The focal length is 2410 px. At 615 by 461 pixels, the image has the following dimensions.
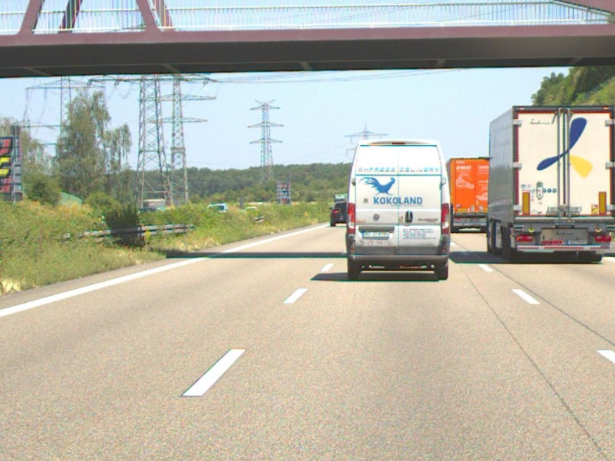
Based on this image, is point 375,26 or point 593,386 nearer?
point 593,386

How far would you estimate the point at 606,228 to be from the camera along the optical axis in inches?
2353

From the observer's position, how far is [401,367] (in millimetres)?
22296

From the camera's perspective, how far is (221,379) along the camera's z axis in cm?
2031

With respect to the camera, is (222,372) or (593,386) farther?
(222,372)

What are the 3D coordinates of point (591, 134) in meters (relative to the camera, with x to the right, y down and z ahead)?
(7.05, -2.36, 59.64)

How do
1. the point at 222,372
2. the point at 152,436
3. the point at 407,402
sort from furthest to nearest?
the point at 222,372 → the point at 407,402 → the point at 152,436

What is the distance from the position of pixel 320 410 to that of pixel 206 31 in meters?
49.8

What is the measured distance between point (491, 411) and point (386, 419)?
3.65ft

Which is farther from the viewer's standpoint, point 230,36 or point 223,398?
point 230,36

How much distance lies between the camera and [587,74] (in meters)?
59.8

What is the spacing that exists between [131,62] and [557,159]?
17921 millimetres

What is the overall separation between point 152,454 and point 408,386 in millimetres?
5400

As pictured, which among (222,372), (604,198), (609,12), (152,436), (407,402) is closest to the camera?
(152,436)

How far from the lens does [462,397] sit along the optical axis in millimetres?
18767

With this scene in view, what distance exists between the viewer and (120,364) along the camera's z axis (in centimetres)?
2242

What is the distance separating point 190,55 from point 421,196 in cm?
2308

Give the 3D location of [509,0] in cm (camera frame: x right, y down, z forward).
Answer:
(616, -700, 7343)

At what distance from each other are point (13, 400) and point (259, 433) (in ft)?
10.7

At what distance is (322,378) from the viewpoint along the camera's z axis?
20.6m

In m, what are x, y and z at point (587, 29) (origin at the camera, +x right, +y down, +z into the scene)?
(7.74, -5.54, 66.41)

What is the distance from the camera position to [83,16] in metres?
74.0

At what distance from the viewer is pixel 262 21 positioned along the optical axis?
67.1 meters
